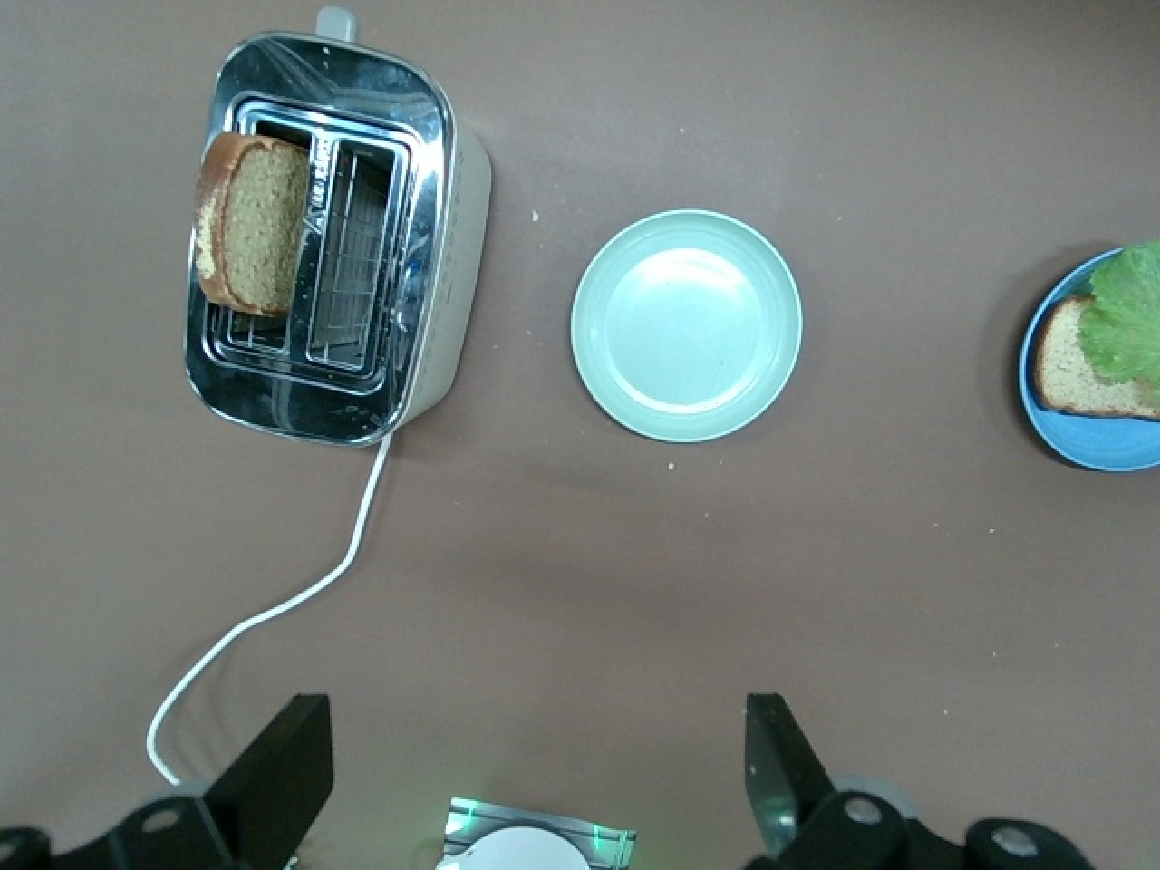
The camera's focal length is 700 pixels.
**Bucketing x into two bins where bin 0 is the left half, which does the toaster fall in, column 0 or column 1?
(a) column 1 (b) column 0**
b

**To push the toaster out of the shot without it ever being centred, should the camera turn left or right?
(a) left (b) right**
b

